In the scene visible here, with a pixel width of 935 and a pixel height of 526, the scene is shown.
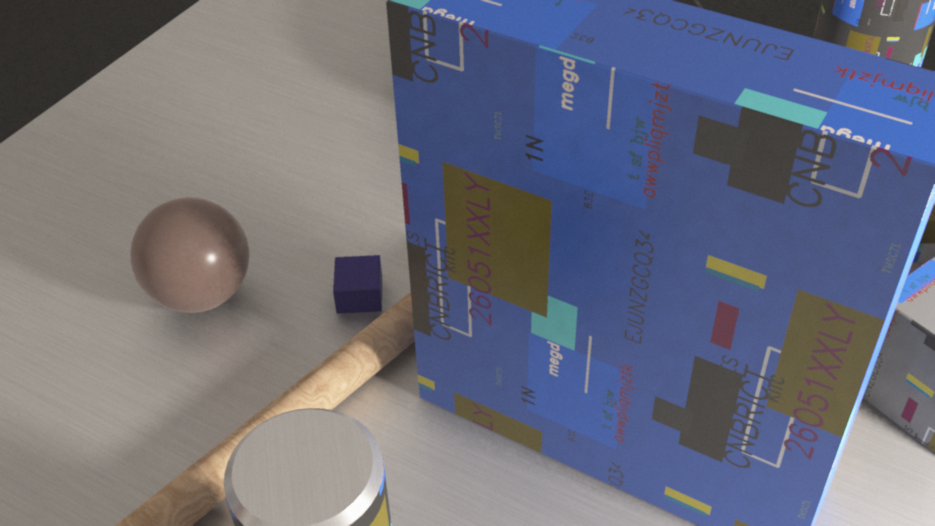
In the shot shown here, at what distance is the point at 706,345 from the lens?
474mm

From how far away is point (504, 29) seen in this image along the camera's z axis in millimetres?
428

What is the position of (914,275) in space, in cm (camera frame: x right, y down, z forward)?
(24.0, 0.7, 58.4)

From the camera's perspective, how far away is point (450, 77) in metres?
0.454

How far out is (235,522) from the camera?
1.455 ft

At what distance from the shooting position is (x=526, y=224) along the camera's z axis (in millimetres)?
486

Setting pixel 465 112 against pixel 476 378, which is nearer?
pixel 465 112

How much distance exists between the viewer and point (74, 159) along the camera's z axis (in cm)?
79.2

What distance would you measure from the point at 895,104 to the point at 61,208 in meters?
0.568

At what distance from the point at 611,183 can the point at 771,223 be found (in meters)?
0.067

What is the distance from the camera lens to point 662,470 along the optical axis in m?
0.548

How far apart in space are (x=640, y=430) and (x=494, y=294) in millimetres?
99

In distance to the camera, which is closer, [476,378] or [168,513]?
[168,513]

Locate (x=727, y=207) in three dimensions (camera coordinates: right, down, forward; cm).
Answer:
(10.0, -2.1, 42.0)

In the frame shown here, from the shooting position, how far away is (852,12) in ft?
2.372

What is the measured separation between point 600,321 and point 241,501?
17.9 centimetres

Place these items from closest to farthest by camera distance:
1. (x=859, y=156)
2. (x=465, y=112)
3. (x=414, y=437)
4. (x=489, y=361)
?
1. (x=859, y=156)
2. (x=465, y=112)
3. (x=489, y=361)
4. (x=414, y=437)
